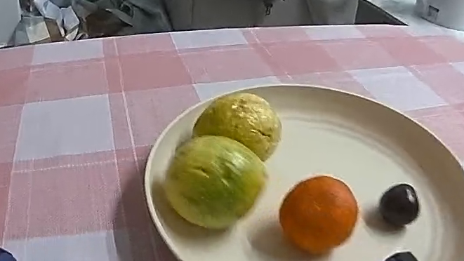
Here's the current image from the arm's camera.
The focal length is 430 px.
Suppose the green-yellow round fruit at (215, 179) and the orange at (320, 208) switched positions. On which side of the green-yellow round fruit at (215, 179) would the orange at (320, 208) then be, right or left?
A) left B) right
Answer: A
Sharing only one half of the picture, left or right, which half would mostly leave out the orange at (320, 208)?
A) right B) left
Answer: B
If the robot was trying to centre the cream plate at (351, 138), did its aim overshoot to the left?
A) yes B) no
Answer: A
